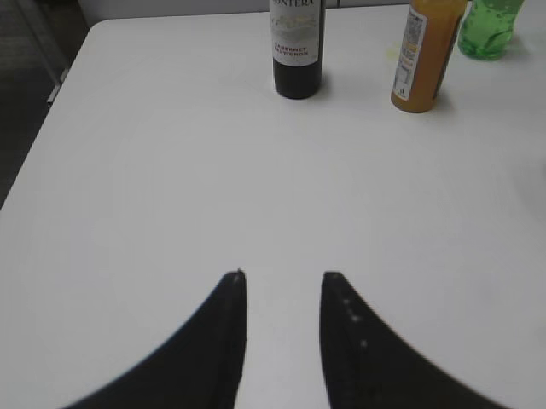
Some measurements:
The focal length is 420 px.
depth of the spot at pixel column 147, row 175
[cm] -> 46.3 centimeters
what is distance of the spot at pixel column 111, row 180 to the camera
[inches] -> 18.2 inches
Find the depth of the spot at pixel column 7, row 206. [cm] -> 44.9 centimeters
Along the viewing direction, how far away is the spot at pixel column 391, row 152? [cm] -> 45.7 centimeters
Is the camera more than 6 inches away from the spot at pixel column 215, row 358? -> No
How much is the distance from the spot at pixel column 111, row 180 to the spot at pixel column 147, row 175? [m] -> 0.039 meters
